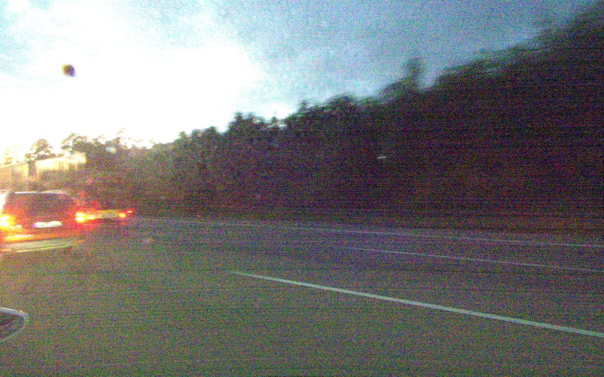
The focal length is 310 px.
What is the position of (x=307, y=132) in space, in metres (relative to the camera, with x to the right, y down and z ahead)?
(0.74, -8.60, 44.78)

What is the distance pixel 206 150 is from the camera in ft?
191

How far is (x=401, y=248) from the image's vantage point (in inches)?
357

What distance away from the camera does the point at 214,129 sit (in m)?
59.1

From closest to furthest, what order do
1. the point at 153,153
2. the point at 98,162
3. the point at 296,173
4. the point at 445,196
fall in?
the point at 98,162 → the point at 445,196 → the point at 296,173 → the point at 153,153

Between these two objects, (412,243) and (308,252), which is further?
(412,243)

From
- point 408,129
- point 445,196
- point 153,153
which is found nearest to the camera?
point 445,196

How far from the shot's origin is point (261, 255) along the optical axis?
7930 mm

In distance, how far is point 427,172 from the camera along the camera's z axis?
2827cm

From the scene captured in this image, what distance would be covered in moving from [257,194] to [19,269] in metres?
40.9

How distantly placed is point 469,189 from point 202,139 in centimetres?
5153

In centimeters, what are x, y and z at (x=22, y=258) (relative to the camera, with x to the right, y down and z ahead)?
(-539, 119, 596)

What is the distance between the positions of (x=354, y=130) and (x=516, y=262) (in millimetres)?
32392

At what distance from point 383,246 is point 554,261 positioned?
13.1ft

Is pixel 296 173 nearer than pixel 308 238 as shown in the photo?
No

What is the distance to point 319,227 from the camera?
15.2 m

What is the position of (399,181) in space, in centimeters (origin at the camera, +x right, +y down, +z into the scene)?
(969, -119, 3094)

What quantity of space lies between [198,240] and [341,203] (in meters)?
24.9

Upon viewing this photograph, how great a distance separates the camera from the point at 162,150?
58033 millimetres

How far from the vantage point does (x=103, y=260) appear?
742 centimetres

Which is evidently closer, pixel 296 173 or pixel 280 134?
pixel 296 173

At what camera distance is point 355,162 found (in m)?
40.1

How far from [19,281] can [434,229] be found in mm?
14309
